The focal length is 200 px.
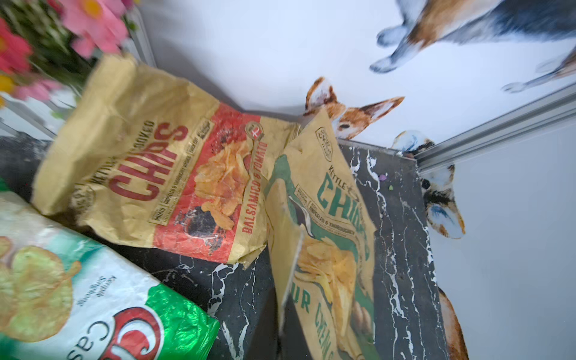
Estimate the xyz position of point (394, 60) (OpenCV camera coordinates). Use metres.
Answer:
(0.143, -0.142, 0.250)

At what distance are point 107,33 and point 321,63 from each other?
0.21m

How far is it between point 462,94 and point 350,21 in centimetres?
21.4

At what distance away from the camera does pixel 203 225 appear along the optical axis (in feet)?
0.79

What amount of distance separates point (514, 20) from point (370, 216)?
271mm

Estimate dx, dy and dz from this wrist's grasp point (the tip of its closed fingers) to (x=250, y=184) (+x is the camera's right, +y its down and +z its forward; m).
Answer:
(-0.040, -0.048, 0.177)

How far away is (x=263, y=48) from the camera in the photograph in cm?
24.2

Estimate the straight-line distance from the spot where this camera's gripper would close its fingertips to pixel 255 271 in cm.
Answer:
19.9

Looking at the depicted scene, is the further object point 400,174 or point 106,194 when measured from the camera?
point 400,174

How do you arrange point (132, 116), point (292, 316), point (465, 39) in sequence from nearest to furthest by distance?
point (292, 316), point (132, 116), point (465, 39)

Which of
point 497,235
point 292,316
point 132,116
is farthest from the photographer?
point 497,235

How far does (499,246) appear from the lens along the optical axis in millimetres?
338

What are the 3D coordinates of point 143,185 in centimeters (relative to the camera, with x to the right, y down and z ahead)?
(-16.6, 0.3, 24.7)

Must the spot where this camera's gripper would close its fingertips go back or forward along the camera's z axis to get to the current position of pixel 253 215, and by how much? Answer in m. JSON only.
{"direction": "forward", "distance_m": 0.169}

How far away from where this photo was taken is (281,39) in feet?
0.76

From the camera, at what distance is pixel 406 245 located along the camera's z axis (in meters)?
0.37

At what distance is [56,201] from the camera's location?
0.20 m

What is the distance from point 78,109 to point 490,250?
58.1cm

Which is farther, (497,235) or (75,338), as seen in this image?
(497,235)

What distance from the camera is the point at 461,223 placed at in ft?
1.27

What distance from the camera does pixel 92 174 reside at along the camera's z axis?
0.712ft

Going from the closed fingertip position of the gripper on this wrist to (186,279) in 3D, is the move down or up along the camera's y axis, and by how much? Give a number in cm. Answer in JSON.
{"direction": "down", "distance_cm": 6.3}

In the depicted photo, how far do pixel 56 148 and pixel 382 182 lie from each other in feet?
1.47

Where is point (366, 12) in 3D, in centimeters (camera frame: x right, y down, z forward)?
(8.7, -15.9, 20.2)

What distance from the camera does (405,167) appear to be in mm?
416

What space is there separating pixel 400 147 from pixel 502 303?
0.29 metres

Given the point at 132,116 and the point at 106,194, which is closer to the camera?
the point at 132,116
